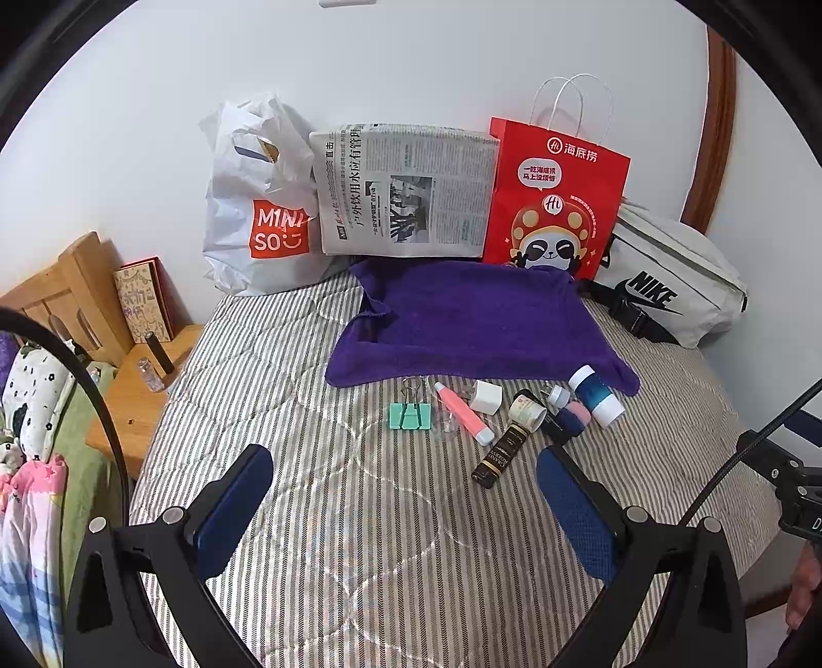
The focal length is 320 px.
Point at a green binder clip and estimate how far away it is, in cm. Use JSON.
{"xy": [409, 413], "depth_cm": 31.2}
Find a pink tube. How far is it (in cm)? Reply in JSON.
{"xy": [483, 434], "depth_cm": 29.9}
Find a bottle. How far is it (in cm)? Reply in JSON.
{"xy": [147, 372], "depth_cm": 49.3}
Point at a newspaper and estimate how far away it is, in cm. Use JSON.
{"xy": [400, 191], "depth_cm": 41.6}
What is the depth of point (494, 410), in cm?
31.9
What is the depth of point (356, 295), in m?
0.478
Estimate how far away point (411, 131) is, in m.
0.360
